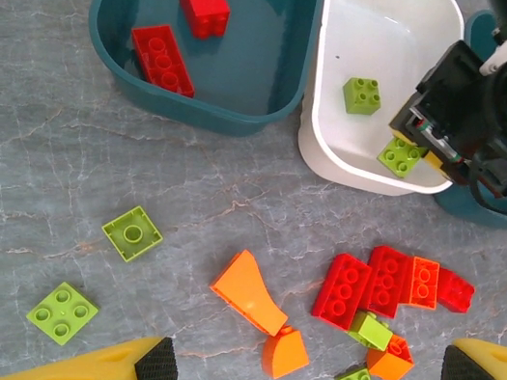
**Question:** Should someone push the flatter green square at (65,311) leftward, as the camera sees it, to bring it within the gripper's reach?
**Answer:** no

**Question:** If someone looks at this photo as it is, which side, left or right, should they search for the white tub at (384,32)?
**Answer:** right

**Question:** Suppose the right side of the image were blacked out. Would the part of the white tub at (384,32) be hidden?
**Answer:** yes

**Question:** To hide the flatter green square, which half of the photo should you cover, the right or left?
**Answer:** left

